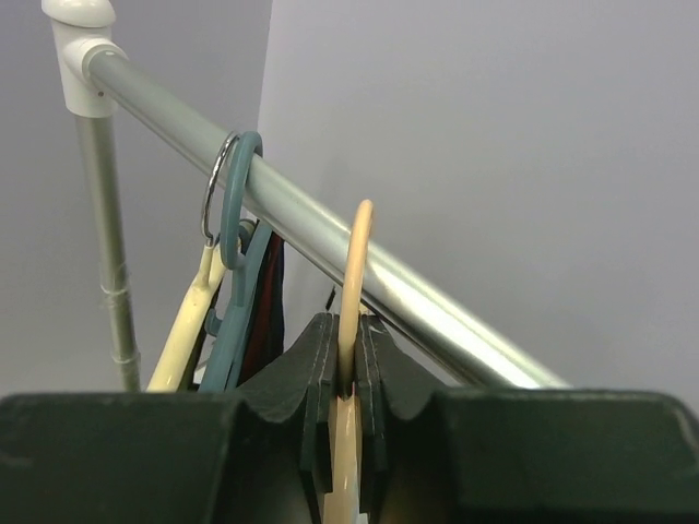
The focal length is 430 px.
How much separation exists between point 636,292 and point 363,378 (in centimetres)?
37.4

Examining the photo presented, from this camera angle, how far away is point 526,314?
0.43 m

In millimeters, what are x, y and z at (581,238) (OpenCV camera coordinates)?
(213, -20, 387)

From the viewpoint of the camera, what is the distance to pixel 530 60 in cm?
37.7

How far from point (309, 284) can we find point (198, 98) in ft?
0.89

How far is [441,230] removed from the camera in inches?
18.39

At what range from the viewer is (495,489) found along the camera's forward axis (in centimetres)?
2.9

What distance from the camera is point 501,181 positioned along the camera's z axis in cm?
41.9

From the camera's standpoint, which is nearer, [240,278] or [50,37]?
[240,278]

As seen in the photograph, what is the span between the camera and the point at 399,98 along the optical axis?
1.533 feet

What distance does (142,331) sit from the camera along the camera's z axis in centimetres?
62.1

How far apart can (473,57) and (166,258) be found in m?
0.45

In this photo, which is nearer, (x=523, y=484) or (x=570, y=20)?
(x=523, y=484)

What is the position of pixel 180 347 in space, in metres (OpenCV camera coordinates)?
(-0.080, 0.042, 0.206)

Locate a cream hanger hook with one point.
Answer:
(356, 257)

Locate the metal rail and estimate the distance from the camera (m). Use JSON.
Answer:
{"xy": [437, 311], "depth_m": 0.135}

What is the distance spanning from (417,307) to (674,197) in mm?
323

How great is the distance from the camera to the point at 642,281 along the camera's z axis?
14.37 inches

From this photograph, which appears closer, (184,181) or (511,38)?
(511,38)
